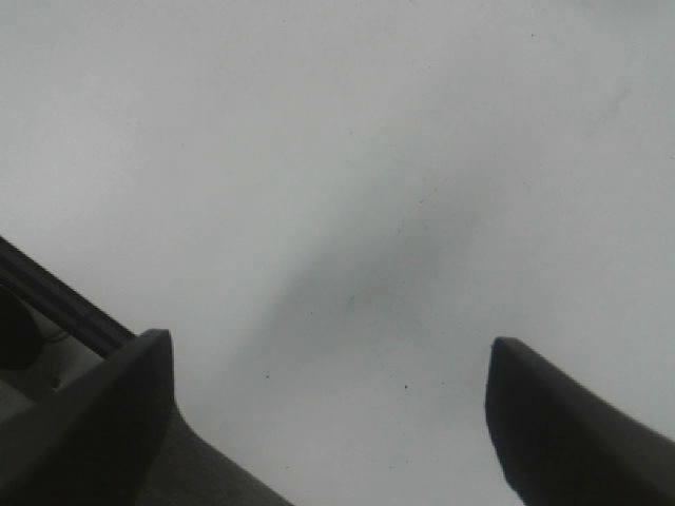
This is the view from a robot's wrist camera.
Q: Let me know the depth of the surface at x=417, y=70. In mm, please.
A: 315 millimeters
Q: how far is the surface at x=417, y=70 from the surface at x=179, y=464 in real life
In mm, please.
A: 265 millimeters
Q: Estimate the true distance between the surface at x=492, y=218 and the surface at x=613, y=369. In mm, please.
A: 134 millimeters
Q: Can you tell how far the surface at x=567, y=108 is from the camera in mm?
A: 336 millimeters
